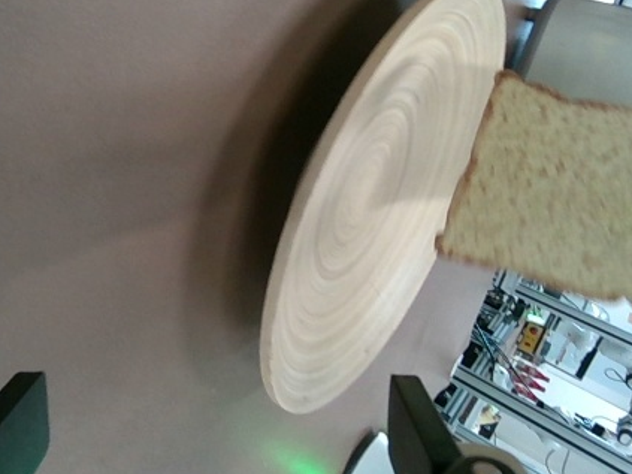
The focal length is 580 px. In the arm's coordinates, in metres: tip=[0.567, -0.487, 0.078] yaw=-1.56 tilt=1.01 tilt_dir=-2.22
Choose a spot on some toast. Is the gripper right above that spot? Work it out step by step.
Toast: at (578, 205)
Spot straight below the gripper: (39, 280)
Error right in the image ~ 0.209 m
Error up in the image ~ -0.031 m, ignoring height (the point only appears above the landing spot because of the viewpoint)
Image right, in the arm's axes = (cos(yaw), sin(yaw)) = (cos(-1.56), sin(-1.56)) = (0.011, -1.000)
Image up, in the arm's axes = (-sin(yaw), cos(yaw)) = (1.000, 0.011)
Move = error right * image right + error up * image up = 0.209 * (0.011, -1.000) + (-0.031) * (1.000, 0.011) = (-0.029, -0.209) m
Goal = tip + move = (0.567, -0.487) + (-0.029, -0.209) = (0.538, -0.696) m
Distance to move = sqrt((-0.029)**2 + (-0.209)**2) = 0.211 m
Lined up (within 0.02 m)? 0.211 >= 0.02, so no
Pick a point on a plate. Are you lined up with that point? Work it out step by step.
Plate: at (369, 228)
Spot straight below the gripper: (39, 280)
Error right in the image ~ 0.246 m
Error up in the image ~ -0.135 m, ignoring height (the point only appears above the landing spot because of the viewpoint)
Image right, in the arm's axes = (cos(yaw), sin(yaw)) = (cos(-1.56), sin(-1.56)) = (0.011, -1.000)
Image up, in the arm's axes = (-sin(yaw), cos(yaw)) = (1.000, 0.011)
Move = error right * image right + error up * image up = 0.246 * (0.011, -1.000) + (-0.135) * (1.000, 0.011) = (-0.132, -0.247) m
Goal = tip + move = (0.567, -0.487) + (-0.132, -0.247) = (0.435, -0.734) m
Distance to move = sqrt((-0.132)**2 + (-0.247)**2) = 0.280 m
Lined up (within 0.02 m)? 0.280 >= 0.02, so no
